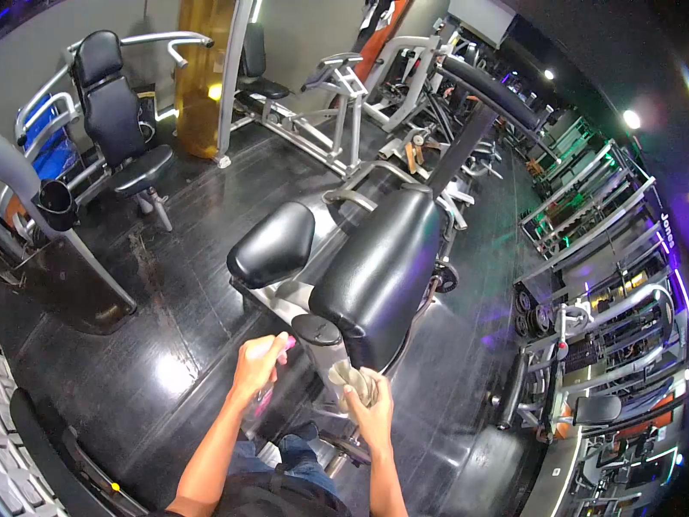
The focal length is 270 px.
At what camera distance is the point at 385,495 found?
30.4 cm

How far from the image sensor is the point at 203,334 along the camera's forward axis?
122.5 centimetres

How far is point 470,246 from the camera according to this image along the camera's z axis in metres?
2.552

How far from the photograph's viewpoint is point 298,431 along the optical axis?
115.6 cm

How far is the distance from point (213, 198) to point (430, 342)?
6.276 ft

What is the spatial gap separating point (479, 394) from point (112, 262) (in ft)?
9.145

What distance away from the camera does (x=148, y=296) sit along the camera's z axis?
1.168m

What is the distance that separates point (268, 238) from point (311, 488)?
2.749ft

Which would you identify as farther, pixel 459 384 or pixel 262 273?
pixel 459 384

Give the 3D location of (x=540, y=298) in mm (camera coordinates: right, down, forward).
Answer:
(2184, 415, 2312)

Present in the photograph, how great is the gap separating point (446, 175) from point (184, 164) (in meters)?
1.951

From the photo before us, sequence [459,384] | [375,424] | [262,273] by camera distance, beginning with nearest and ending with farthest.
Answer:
[375,424]
[262,273]
[459,384]

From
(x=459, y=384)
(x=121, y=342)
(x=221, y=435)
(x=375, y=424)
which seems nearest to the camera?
(x=221, y=435)

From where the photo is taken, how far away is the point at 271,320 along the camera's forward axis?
1.381 m

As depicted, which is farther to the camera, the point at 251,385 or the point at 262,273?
the point at 262,273

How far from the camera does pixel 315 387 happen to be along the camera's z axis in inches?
49.12

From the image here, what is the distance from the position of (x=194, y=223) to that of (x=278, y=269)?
3.188ft

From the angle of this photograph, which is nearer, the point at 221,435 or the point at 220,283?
the point at 221,435

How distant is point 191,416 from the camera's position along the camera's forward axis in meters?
0.980

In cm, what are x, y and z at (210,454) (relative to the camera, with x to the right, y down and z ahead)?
(-19.9, 30.2, 28.2)

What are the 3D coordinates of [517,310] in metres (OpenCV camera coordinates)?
(1.786, 0.516, 2.260)

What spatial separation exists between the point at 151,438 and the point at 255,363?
116.8 centimetres

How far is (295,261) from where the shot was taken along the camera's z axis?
1.006m
